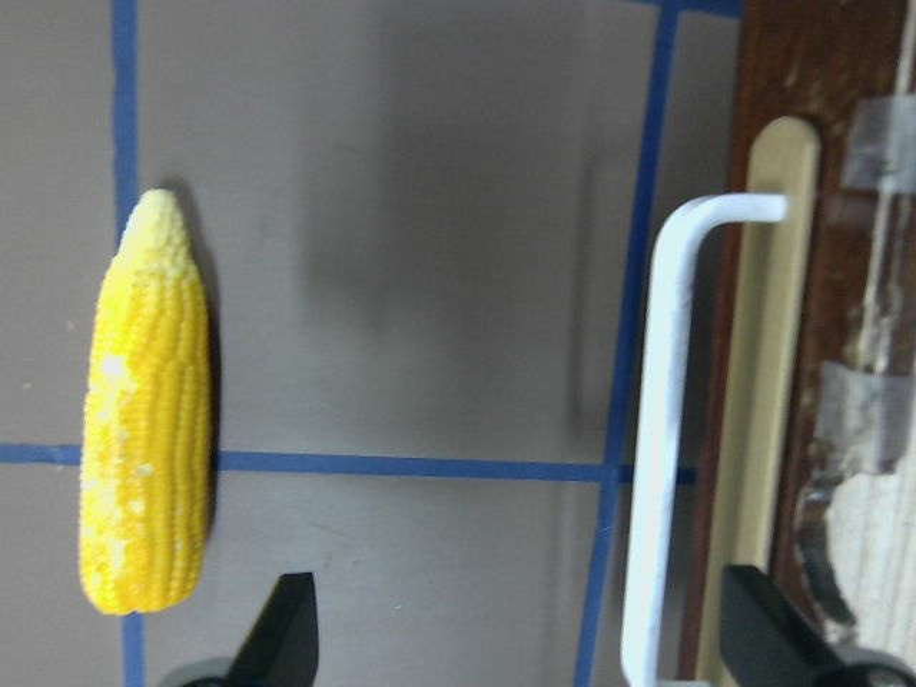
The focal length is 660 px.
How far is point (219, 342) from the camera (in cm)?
31.6
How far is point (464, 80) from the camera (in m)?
0.308
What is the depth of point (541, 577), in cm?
36.7
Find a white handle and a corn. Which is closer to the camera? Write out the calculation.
White handle: at (666, 431), depth ~ 19.3 cm
Corn: at (142, 431), depth ~ 27.4 cm
Comparison: 19.3 < 27.4
Closer to the camera: white handle
